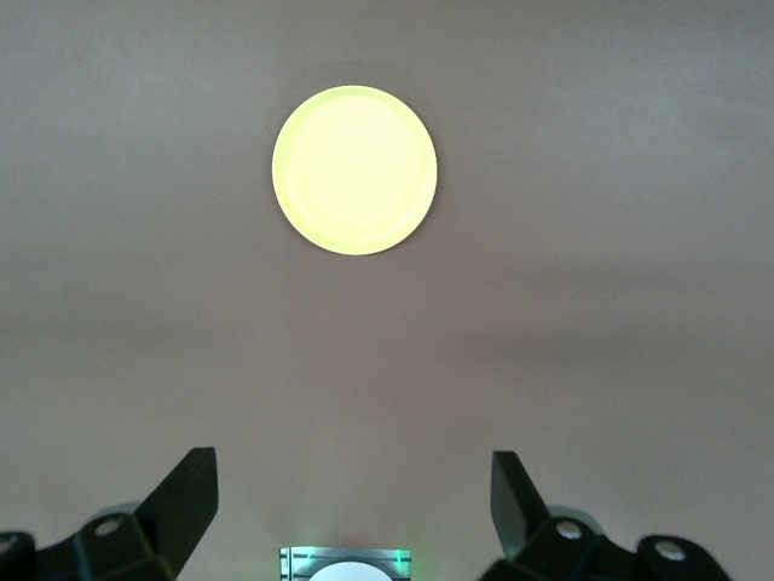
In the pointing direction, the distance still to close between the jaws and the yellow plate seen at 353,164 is 40 cm.
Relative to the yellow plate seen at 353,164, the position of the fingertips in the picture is lower.
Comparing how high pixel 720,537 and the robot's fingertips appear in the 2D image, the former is lower.
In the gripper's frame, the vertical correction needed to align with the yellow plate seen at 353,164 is 16 cm up.
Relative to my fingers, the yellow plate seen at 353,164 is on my left.
